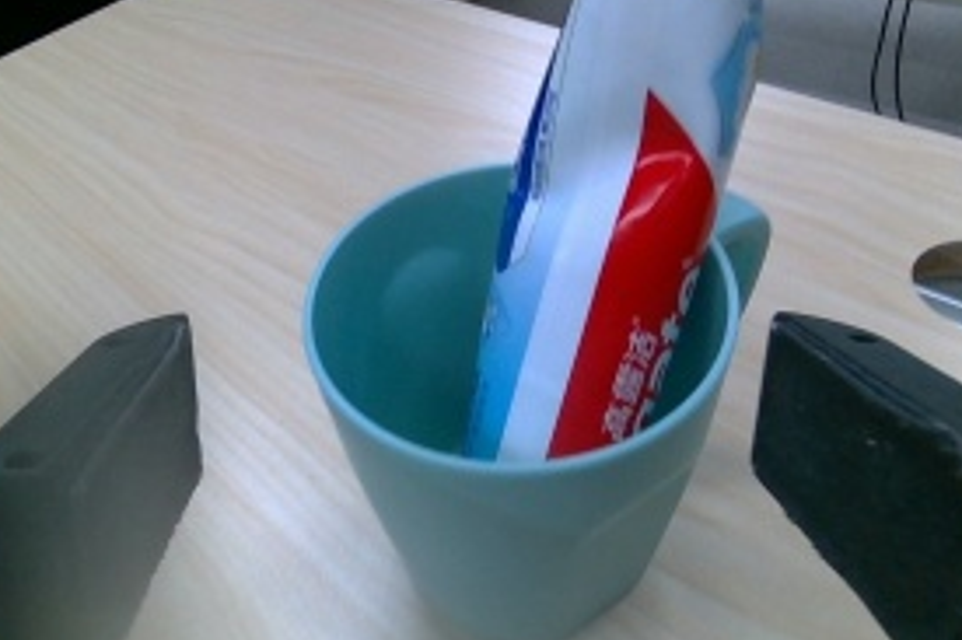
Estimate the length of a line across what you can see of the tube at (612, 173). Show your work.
True size ≈ 4.3 cm
Edges: (520, 153), (724, 199)
Apparent size = √((724 − 520)² + (199 − 153)²) = 209 px
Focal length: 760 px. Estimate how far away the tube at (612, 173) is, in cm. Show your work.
Depth = focal length × true size ÷ apparent size = 760 × 4.3 ÷ 209 = 15.6 cm
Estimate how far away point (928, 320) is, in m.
0.261
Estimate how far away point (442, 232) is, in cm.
19.2
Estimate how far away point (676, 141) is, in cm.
14.0
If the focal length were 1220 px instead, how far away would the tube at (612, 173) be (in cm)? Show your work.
Depth = focal length × true size ÷ apparent size = 1220 × 4.3 ÷ 209 = 25.1 cm
